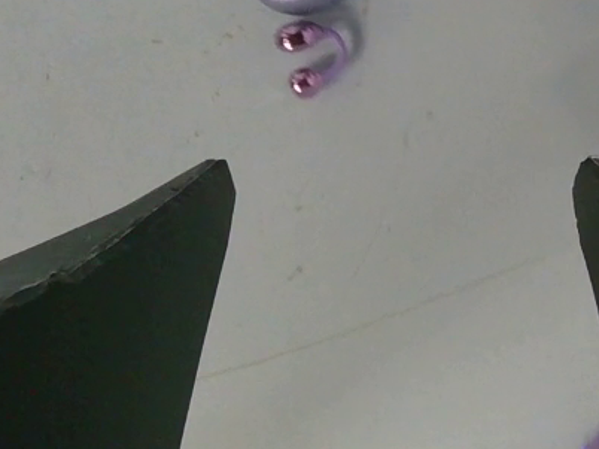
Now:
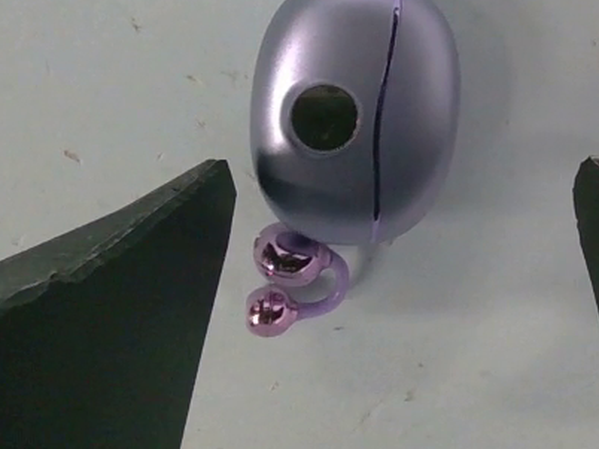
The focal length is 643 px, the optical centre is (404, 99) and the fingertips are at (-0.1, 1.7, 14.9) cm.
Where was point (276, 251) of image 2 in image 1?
[286, 36]
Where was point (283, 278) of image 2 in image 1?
[299, 52]
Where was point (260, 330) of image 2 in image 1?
[303, 94]
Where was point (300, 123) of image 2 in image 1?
out of view
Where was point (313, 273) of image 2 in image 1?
[314, 44]
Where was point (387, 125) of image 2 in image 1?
out of view
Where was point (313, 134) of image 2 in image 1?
out of view
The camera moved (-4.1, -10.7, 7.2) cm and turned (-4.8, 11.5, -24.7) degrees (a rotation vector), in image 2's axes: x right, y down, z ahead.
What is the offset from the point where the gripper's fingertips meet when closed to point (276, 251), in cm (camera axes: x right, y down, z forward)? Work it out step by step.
Match in image 1: (286, 36)
Lens distortion: small
With the camera's turn undone = (286, 36) rotated by (4.8, -11.5, 24.7) degrees = (200, -98)
Shift in y = -98 - 251 = -349 px
Pixels from centre = -98 - 99 = -197 px
Depth = (focal length * move down - pixels from centre * move ahead) / shift = (643 * (-10.7) - (-197) * 7.2) / (-349) = (-6880.1 - (-1418.4)) / (-349) = -5461.7 / (-349) = 15.6 cm
Right of the camera = (x - centre x) * depth / focal length = (276 - 404) * 15.6 / 643 = -3.1 cm
Down from the camera = (y - centre y) * depth / focal length = (251 - 99) * 15.6 / 643 = 3.7 cm
Offset = (right, down, depth) - fingertips = (-3.1, 3.7, 15.6) - (-0.1, 1.7, 14.9) = (-3.0, 2.0, 0.7) cm
Is that point where the fingertips would close? maybe
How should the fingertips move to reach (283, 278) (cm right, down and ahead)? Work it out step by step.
Match in image 1: (299, 52)
Lens distortion: small
With the camera's turn undone = (299, 52) rotated by (4.8, -11.5, 24.7) degrees = (206, -76)
Shift in y = -76 - 278 = -354 px
Pixels from centre = -76 - 99 = -175 px
Depth = (focal length * move down - pixels from centre * move ahead) / shift = (643 * (-10.7) - (-175) * 7.2) / (-354) = (-6880.1 - (-1260)) / (-354) = -5620.1 / (-354) = 15.9 cm
Right of the camera = (x - centre x) * depth / focal length = (283 - 404) * 15.9 / 643 = -3.0 cm
Down from the camera = (y - centre y) * depth / focal length = (278 - 99) * 15.9 / 643 = 4.4 cm
Offset = (right, down, depth) - fingertips = (-3.0, 4.4, 15.9) - (-0.1, 1.7, 14.9) = (-2.9, 2.7, 1.0) cm
Is that point where the fingertips would close? no
